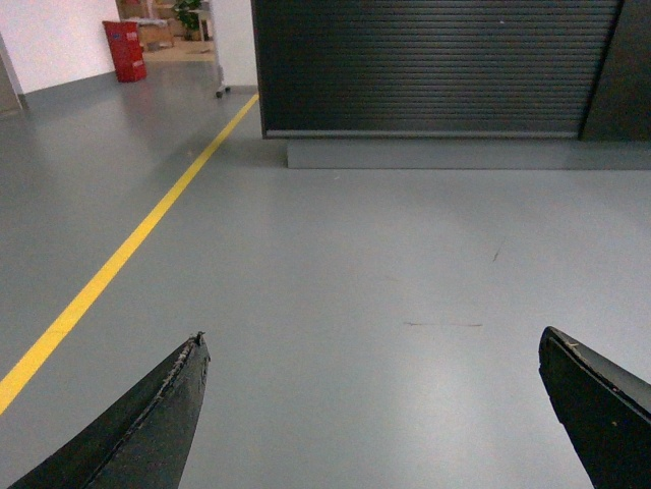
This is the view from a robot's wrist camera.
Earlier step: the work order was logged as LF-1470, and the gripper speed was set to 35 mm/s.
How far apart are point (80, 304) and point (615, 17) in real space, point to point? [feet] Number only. 6.5
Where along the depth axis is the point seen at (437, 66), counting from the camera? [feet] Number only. 5.1
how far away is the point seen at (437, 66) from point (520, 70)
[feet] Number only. 1.1
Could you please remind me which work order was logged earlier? LF-1470
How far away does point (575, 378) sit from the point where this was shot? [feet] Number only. 0.3
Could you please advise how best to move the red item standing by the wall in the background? Keep it upright and check its weight first.
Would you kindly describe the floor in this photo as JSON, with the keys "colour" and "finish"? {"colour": "grey", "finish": "smooth and slightly shiny"}
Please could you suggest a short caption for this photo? Gripper's view across an open indoor floor
